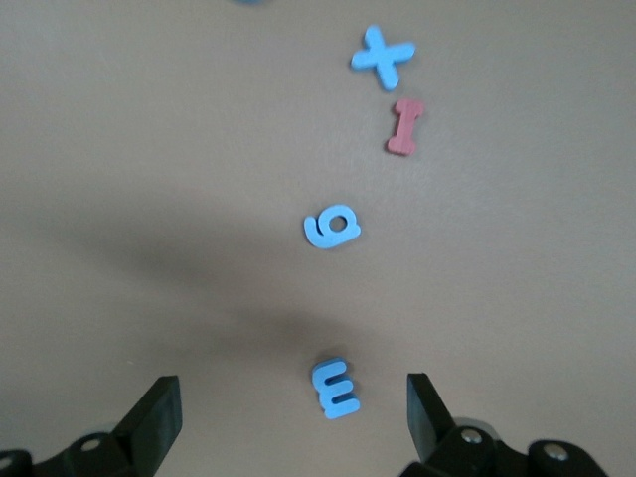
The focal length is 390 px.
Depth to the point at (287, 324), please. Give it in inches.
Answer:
~10.0in
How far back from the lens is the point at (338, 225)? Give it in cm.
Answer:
~24.7cm
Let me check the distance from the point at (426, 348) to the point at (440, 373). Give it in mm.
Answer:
~20mm
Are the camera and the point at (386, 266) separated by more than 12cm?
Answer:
yes
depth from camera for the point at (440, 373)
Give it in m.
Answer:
~0.259m
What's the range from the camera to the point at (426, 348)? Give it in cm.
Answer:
~25.7cm
